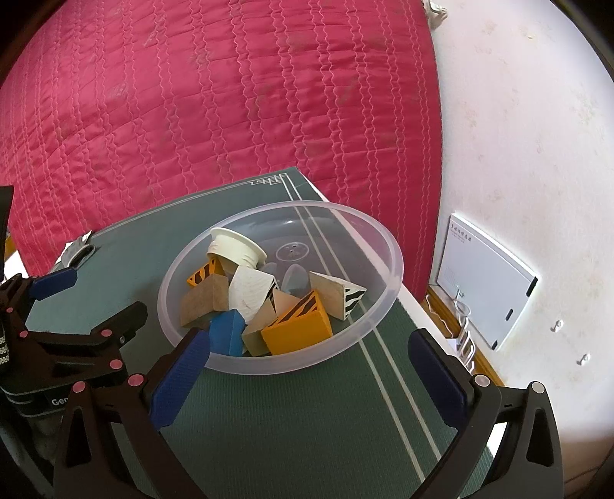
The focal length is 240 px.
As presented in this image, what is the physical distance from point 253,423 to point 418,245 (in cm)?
84.9

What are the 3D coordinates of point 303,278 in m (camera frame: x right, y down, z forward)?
(-0.004, 0.018, 0.228)

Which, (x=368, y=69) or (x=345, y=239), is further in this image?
(x=368, y=69)

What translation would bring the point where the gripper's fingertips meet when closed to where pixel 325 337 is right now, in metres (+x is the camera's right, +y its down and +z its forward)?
(0.010, 0.013, 0.016)

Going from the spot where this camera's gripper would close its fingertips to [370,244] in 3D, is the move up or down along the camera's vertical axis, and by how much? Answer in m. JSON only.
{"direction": "up", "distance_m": 0.053}

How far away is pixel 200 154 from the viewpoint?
0.506 meters

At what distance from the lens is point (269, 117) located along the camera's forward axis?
49.9cm

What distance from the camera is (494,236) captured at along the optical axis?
1.825 ft

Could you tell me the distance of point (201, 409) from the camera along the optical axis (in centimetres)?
13.1

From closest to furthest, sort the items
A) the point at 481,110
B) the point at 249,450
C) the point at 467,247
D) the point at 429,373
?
the point at 429,373, the point at 249,450, the point at 481,110, the point at 467,247

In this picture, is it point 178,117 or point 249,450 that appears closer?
point 249,450

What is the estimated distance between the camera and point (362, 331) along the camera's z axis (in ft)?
0.443

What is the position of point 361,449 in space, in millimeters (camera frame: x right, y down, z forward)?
(31, 111, 103)

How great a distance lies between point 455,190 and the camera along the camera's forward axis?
66.7cm

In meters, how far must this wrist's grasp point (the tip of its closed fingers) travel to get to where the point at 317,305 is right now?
0.022

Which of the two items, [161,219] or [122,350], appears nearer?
[122,350]

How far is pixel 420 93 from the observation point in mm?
517

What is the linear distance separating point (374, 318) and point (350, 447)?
0.276 feet

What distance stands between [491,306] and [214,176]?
91.4cm

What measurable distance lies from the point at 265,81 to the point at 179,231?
1.331ft

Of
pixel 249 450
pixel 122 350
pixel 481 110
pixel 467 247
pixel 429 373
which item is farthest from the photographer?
pixel 467 247

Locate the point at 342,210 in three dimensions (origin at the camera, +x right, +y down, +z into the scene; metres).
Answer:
(0.040, -0.057, 0.268)

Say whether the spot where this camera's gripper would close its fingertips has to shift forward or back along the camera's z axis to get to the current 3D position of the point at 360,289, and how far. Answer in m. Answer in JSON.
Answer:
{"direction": "forward", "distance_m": 0.061}

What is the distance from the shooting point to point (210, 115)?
45.8 cm

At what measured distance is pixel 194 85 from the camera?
0.402 meters

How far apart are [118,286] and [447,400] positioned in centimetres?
38.5

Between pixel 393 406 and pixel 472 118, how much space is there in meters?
0.752
